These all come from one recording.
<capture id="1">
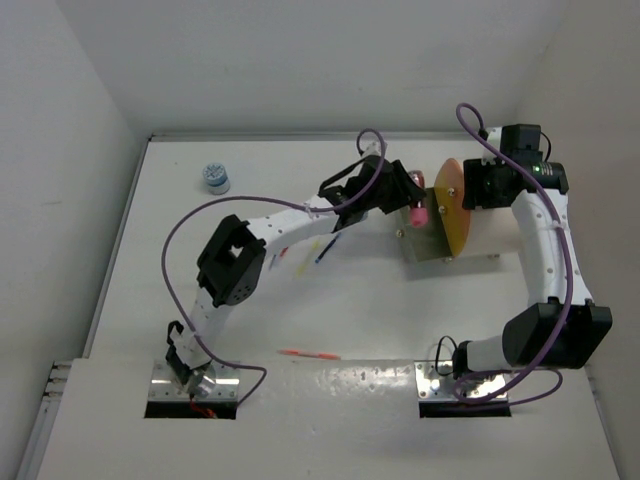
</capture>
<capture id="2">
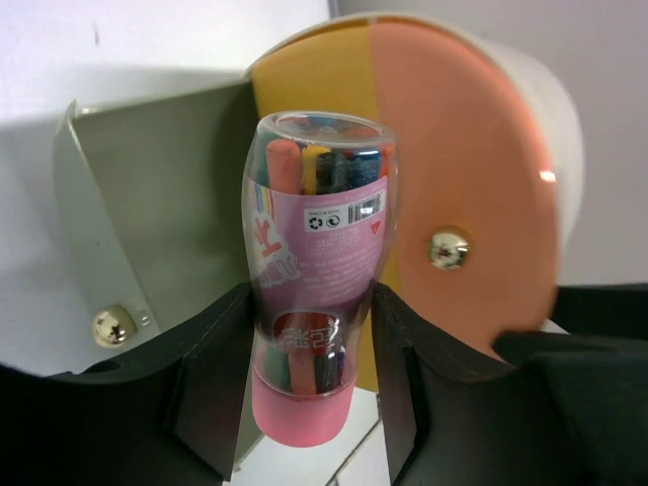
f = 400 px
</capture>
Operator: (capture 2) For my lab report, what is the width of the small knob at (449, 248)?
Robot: 0.018 meters
